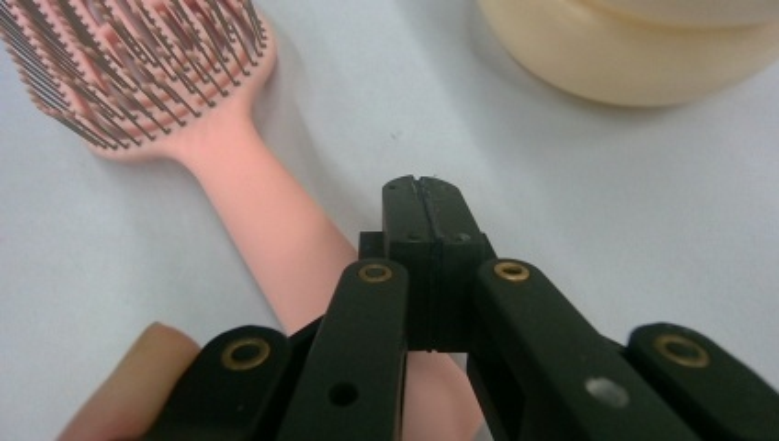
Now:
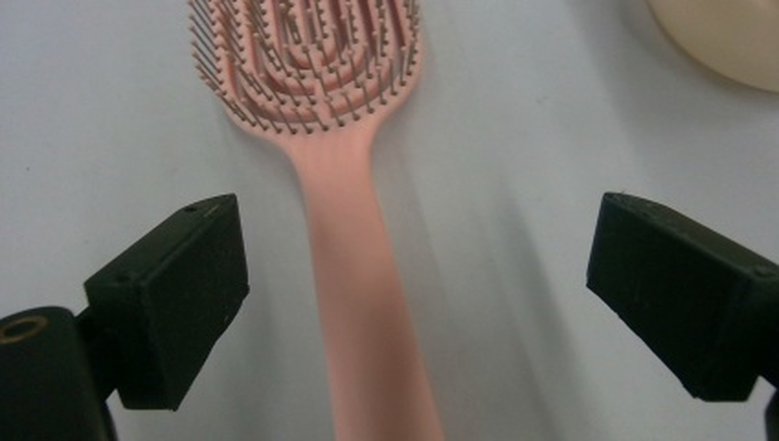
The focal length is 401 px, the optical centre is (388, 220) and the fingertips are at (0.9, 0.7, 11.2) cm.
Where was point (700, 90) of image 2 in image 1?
[557, 111]
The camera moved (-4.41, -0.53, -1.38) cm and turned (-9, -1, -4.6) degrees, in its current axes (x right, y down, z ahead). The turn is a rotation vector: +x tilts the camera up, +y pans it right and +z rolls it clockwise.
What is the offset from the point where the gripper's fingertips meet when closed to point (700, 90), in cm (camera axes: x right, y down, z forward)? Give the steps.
Match in image 1: (557, 111)
Lens distortion: small
Corrected for the turn = (557, 111) rotated by (9, 1, 4.6) degrees = (586, 54)
Shift in x = 586 − 700 = -114 px
Pixels from centre = 586 − 388 = 198 px
Depth = (focal length × move right − pixels from centre × move ahead) ÷ shift = (401 × (-4.41) − 198 × (-1.38)) ÷ (-114) = (-1768.41 − (-273.24)) ÷ (-114) = -1495.17 ÷ (-114) = 13.1 cm
Right of the camera = (x − centre x) × depth ÷ focal length = (700 − 388) × 13.1 ÷ 401 = 10.2 cm
Down from the camera = (y − centre y) × depth ÷ focal length = (90 − 220) × 13.1 ÷ 401 = -4.2 cm
Offset = (right, down, depth) − fingertips = (10.2, -4.2, 13.1) − (0.9, 0.7, 11.2) = (9.3, -4.9, 1.9) cm
Between the fingers? no
